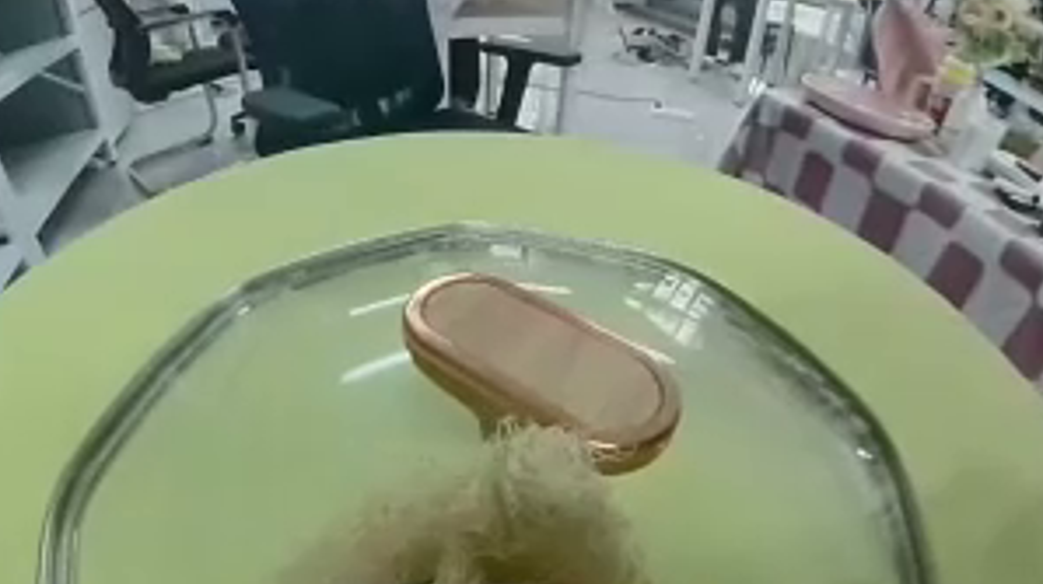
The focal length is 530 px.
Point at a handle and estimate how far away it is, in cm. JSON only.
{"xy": [544, 365], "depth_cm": 12.1}
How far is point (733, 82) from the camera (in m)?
3.437
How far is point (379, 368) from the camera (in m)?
0.214
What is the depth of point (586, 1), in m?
1.593
